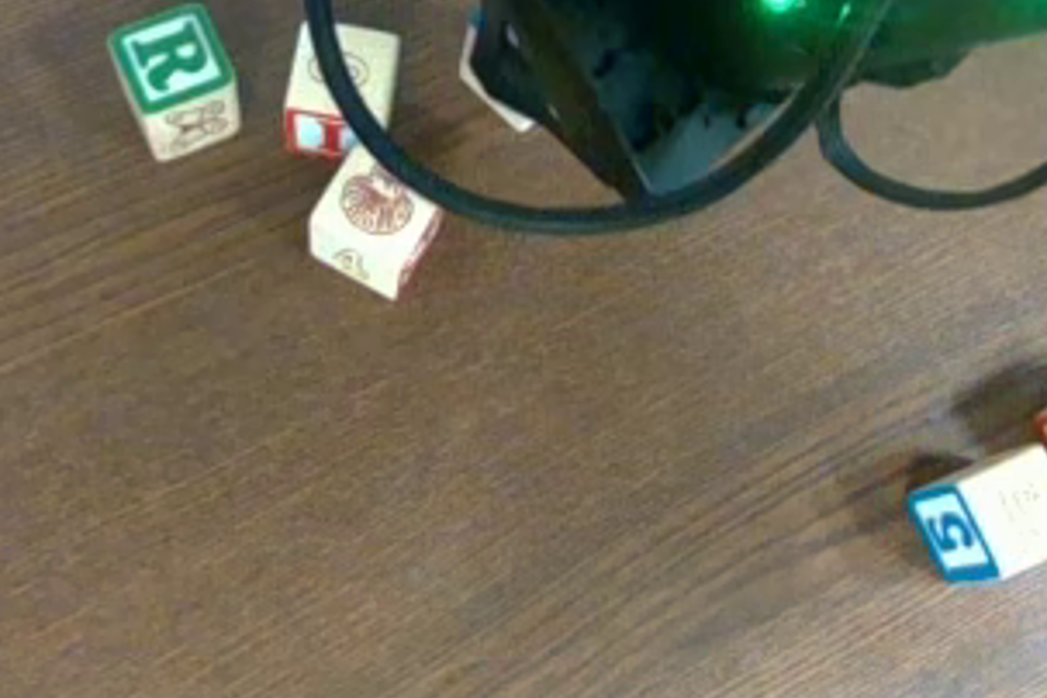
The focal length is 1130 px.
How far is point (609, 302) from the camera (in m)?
0.35
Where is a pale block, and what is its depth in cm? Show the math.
Position in the image: (996, 516)
Edge pixels: (975, 469), (1021, 569)
Apparent span = √((1021 − 975)² + (569 − 469)²) = 110 px
Actual span ≈ 3.0 cm
Depth = focal length × actual span / apparent span = 1130 × 3.0 / 110 = 30.8 cm
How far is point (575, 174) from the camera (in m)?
0.36
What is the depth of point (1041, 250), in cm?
37.3
